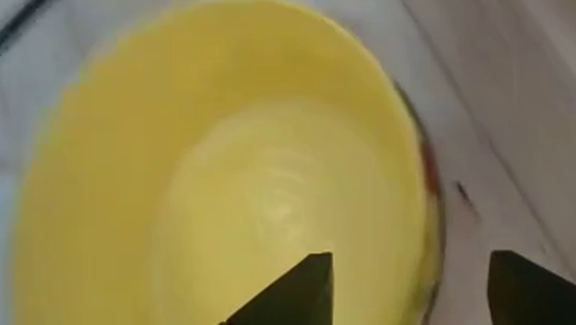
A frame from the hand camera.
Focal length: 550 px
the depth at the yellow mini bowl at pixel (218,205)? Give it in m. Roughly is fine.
approximately 0.19 m
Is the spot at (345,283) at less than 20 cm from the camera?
yes
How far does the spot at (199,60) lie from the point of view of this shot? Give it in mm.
approximately 170 mm
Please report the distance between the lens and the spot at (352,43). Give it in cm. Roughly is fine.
approximately 13 cm
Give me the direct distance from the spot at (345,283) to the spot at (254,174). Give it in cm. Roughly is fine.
approximately 5 cm
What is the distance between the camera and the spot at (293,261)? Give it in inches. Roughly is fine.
approximately 7 in
